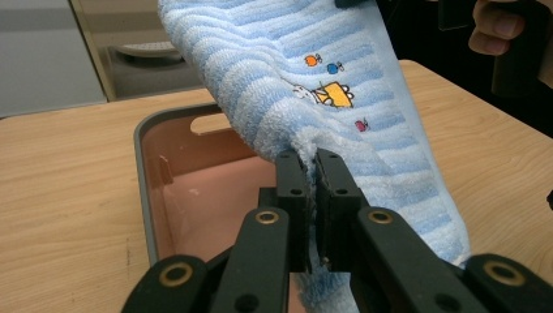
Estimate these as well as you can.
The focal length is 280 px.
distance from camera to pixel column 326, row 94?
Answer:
approx. 180 mm
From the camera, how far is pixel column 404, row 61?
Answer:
approx. 667 mm
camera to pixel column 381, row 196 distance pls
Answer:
approx. 151 mm
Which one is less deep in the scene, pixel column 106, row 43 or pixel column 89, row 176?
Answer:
pixel column 89, row 176
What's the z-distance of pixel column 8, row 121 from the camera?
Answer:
approx. 390 mm
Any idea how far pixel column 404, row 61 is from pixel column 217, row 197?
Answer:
approx. 575 mm
